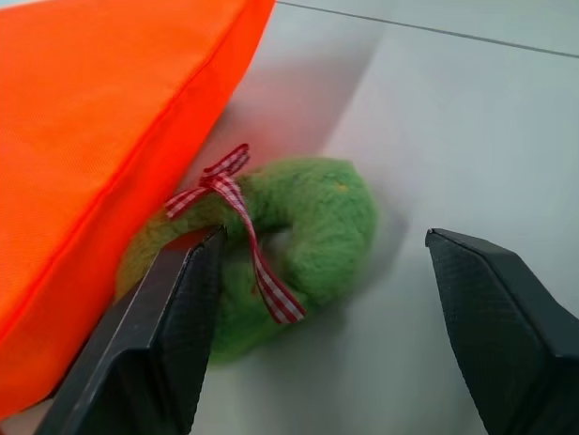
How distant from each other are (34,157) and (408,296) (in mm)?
107

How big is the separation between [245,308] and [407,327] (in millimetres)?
42

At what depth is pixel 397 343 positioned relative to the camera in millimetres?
94

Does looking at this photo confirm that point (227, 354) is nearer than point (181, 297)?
No

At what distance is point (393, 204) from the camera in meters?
0.118

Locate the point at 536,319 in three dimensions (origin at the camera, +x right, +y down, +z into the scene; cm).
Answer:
(4.1, 1.7, 6.1)

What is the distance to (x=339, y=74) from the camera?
0.167 meters

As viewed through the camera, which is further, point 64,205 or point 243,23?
point 243,23

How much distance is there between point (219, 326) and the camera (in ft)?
0.301

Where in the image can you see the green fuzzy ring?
(294, 247)

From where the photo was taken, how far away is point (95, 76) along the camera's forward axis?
0.114 metres

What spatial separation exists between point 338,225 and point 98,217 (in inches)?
2.30

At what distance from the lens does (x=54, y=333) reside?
0.084m

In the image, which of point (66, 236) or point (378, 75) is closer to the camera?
point (66, 236)

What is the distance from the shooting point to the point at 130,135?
0.319 ft

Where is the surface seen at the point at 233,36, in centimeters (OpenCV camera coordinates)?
(-1.9, -6.1, 12.3)

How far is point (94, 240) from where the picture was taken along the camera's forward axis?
0.290 feet

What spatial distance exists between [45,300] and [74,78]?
72mm
